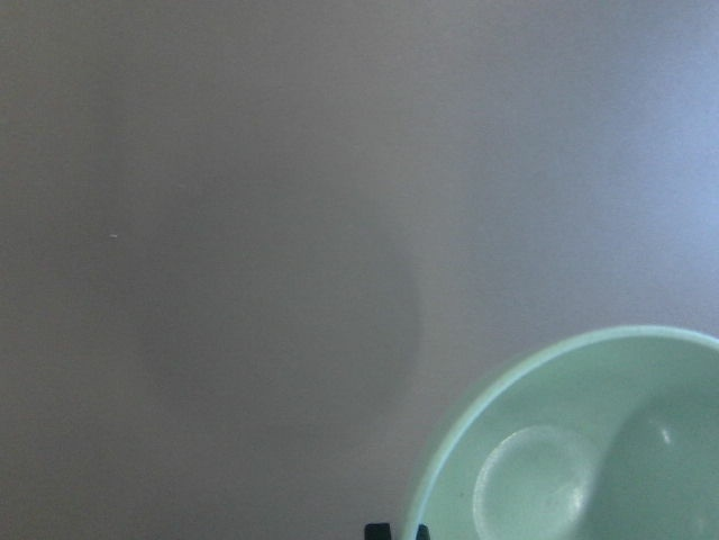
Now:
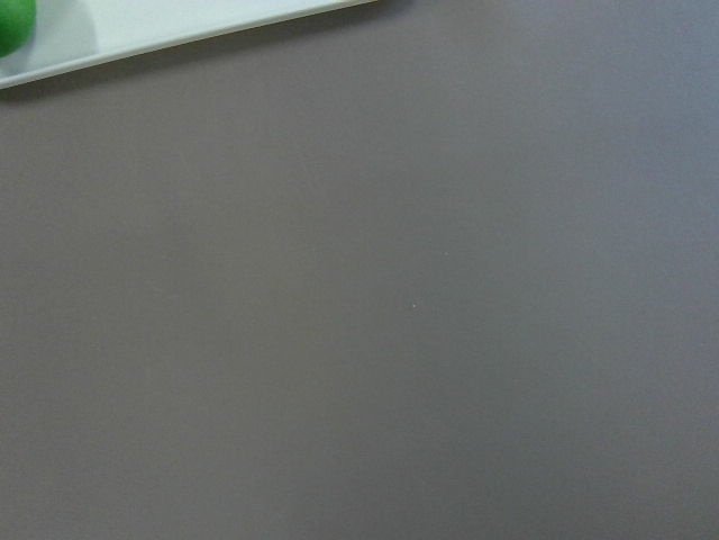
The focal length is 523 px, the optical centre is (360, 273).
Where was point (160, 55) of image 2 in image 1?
out of view
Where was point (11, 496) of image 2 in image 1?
out of view
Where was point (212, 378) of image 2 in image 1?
out of view
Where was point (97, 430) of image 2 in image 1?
out of view
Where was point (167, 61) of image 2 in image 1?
out of view
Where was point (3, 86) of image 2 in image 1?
out of view
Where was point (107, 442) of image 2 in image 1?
out of view
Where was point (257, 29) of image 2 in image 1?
out of view
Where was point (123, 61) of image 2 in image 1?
out of view
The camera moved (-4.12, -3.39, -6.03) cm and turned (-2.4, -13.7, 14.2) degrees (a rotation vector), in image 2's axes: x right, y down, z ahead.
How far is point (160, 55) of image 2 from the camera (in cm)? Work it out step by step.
In image 1: out of view, so can't triangulate
Depth by eye ≈ 30.7 cm
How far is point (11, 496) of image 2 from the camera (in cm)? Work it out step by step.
In image 1: out of view, so can't triangulate
Depth by eye ≈ 29.3 cm
